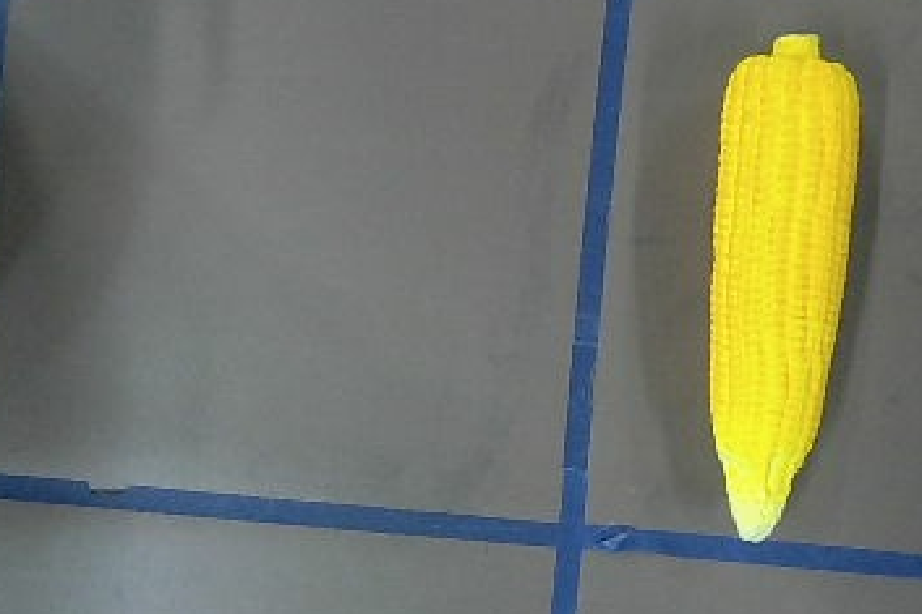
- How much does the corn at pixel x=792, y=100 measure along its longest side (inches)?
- 7.5 inches
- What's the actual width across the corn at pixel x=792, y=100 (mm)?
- 47 millimetres
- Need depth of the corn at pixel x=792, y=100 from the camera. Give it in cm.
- 43.9 centimetres
